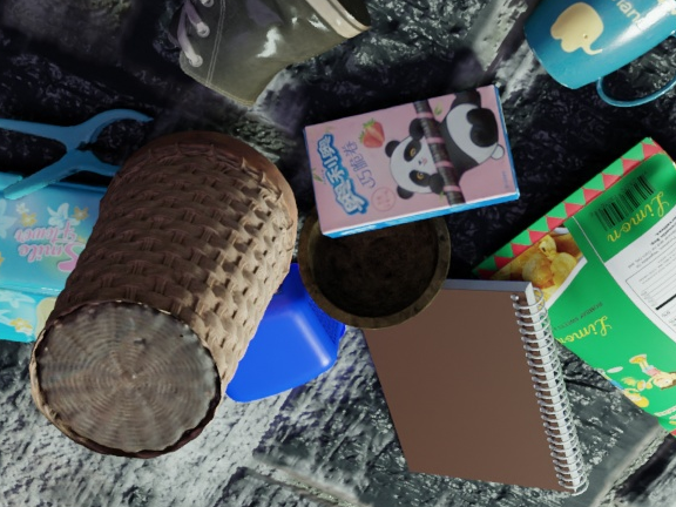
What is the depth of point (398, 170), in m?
0.81
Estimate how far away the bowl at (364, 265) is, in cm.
86.4
